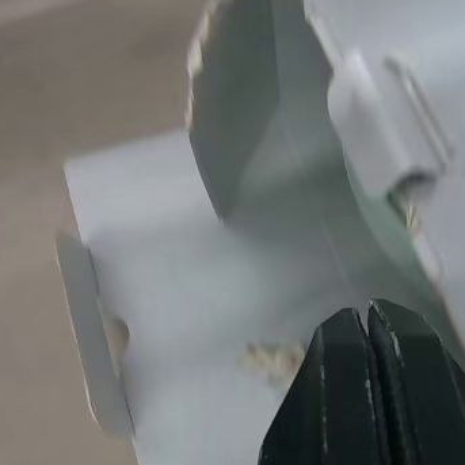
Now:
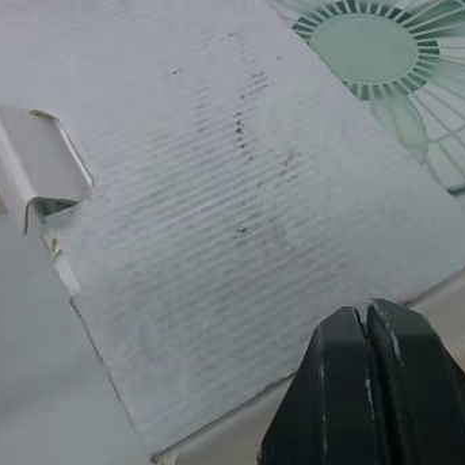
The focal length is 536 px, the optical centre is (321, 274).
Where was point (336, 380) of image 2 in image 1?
on the gripper
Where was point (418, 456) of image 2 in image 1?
on the gripper
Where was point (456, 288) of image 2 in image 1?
out of view
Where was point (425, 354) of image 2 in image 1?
on the gripper
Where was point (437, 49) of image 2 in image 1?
out of view
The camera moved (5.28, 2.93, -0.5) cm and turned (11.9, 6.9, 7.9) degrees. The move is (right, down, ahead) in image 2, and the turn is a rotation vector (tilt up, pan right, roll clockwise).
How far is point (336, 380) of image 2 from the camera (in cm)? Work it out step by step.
Same point in image 1: it moves with the camera, so can't triangulate
Depth ≈ 7.3 cm
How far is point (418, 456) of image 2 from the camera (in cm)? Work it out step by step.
Same point in image 1: it moves with the camera, so can't triangulate
Depth ≈ 6.2 cm
